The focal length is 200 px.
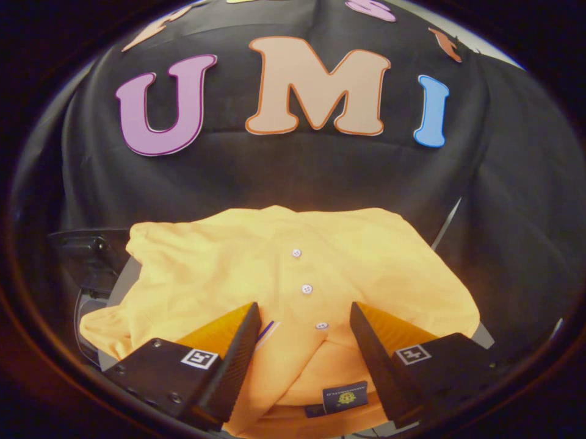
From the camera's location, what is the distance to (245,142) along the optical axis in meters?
0.41

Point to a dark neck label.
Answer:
(344, 397)

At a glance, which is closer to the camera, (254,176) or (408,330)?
(408,330)

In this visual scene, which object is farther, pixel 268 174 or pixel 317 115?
pixel 268 174

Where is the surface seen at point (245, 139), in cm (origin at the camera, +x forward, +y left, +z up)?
(40.7, 10.8, 20.6)

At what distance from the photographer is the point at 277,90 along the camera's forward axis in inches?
13.22

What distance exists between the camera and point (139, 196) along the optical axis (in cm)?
44.5

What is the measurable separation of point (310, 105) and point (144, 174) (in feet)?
1.51

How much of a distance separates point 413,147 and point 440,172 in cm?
18.5

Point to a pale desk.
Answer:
(483, 335)

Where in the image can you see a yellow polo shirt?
(290, 280)

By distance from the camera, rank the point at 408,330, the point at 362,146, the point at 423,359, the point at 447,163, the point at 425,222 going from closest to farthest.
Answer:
the point at 423,359 < the point at 408,330 < the point at 362,146 < the point at 447,163 < the point at 425,222

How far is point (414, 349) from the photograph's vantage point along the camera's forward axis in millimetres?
58

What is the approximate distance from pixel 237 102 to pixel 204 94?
0.09m

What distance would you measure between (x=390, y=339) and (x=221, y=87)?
0.51 m

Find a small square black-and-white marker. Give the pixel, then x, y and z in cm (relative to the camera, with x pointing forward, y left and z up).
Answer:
[199,358], at (5.9, 4.3, -6.8)

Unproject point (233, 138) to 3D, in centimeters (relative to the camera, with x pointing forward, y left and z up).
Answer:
(40.1, 13.6, 20.9)

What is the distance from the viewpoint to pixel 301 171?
47.7cm

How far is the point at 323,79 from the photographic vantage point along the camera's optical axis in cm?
33.0

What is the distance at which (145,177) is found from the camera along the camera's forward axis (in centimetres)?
42.1

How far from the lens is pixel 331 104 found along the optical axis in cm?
37.4
